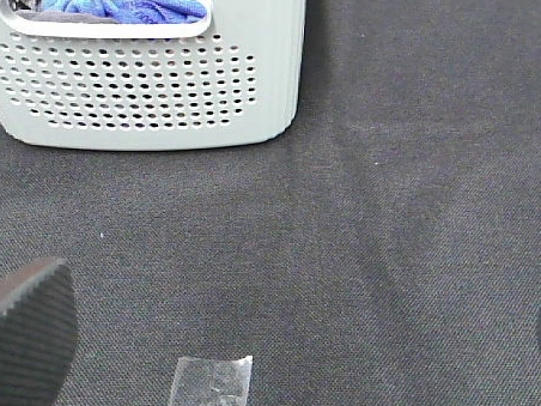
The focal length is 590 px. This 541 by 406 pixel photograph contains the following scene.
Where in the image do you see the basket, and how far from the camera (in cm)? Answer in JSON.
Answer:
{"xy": [145, 76], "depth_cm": 37.8}

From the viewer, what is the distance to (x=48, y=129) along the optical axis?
0.421 meters

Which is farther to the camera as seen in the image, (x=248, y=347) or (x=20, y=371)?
(x=248, y=347)

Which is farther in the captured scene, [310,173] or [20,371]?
[310,173]

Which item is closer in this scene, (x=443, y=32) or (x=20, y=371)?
(x=20, y=371)

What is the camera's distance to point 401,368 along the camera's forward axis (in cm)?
34.0

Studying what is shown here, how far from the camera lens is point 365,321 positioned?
35.7 cm

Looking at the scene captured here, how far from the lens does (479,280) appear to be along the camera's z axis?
0.370 metres

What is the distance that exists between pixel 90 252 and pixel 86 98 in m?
0.099

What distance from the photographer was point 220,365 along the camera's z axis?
344 millimetres

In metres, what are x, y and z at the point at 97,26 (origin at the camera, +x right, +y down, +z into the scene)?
(-0.101, -0.103, 0.347)

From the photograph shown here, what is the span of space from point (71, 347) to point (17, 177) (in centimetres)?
33.6

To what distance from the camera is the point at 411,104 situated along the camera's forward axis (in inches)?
18.12

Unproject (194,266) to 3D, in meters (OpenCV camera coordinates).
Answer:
(-0.048, 0.039, 0.383)

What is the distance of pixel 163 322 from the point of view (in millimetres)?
361

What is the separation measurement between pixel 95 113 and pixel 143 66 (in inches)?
2.25

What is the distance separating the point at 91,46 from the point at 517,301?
300 mm

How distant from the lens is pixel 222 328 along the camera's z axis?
14.07 inches
